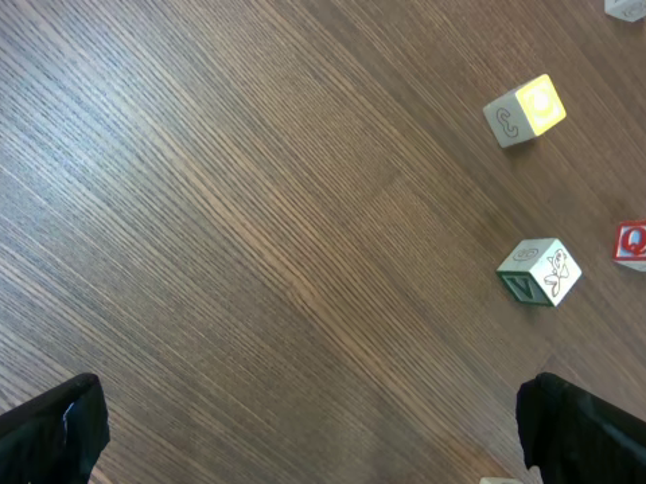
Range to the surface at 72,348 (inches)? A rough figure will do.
8 inches.
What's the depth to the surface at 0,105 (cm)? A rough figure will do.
20 centimetres.
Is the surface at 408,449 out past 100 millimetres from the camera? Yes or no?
Yes.
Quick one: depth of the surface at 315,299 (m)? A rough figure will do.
0.24 metres.
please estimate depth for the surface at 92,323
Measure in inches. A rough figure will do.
8 inches.
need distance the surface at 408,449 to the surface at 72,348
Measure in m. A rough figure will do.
0.19 metres.
